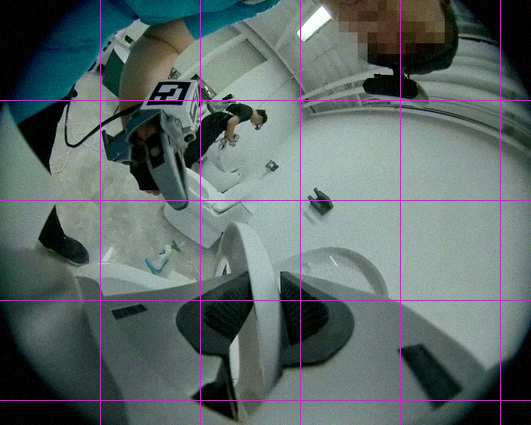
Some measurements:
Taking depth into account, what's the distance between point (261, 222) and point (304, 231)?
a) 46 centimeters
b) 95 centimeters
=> a)
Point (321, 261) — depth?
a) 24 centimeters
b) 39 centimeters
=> b)
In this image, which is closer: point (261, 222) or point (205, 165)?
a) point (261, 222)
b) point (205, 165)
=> a)
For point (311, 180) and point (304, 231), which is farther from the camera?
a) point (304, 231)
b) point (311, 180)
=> b)
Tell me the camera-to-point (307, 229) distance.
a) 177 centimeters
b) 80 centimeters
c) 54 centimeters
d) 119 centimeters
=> b)
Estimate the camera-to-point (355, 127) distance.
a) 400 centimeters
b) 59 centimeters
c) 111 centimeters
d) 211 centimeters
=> c)
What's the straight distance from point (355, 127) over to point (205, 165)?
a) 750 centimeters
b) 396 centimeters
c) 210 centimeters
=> c)
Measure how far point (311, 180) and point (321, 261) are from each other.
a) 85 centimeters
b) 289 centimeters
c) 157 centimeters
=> a)
